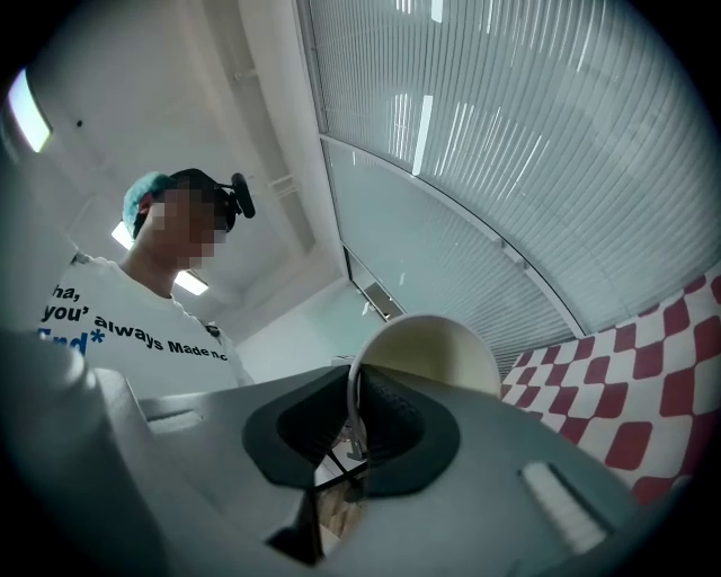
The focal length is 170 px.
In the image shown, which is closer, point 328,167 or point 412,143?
point 412,143

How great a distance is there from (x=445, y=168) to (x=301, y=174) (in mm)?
1720

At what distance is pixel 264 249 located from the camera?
256.4cm

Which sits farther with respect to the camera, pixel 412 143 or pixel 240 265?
pixel 240 265

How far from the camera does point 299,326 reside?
242.0 cm

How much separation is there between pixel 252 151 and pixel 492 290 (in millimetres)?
2461

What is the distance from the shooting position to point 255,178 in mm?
1702

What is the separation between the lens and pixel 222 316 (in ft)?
8.691

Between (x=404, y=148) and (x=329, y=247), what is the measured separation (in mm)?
2060

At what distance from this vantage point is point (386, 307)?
99.66 inches

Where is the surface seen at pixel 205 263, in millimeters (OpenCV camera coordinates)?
(-2270, -328, 2043)

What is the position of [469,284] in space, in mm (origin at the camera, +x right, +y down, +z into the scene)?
(496, -2, 681)

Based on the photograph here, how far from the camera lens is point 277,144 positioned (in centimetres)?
164.8

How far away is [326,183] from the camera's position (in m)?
1.274

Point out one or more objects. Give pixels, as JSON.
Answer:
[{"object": "cup", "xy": [434, 347]}]

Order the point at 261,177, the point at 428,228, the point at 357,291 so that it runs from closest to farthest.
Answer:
the point at 428,228
the point at 261,177
the point at 357,291

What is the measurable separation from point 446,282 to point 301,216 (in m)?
2.636

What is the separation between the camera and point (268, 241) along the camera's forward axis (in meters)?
2.518
